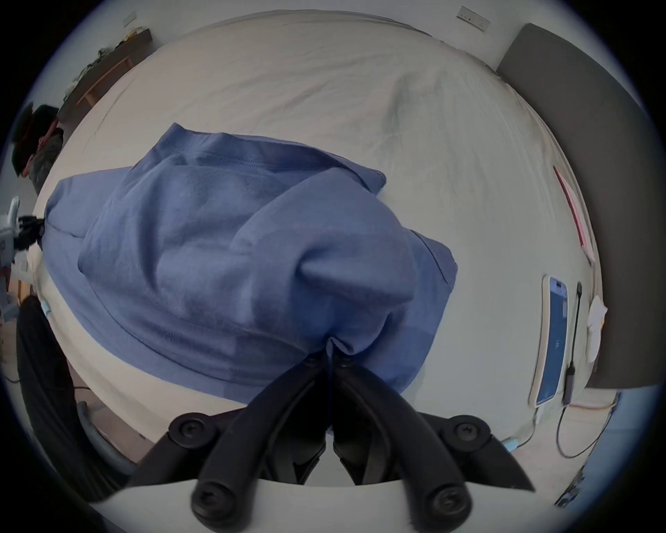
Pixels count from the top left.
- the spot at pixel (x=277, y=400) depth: 61 mm
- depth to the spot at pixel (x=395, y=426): 48 mm
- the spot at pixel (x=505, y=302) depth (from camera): 152 mm
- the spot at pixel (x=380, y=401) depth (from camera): 61 mm
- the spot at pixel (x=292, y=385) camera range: 71 mm
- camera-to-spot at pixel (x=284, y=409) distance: 57 mm
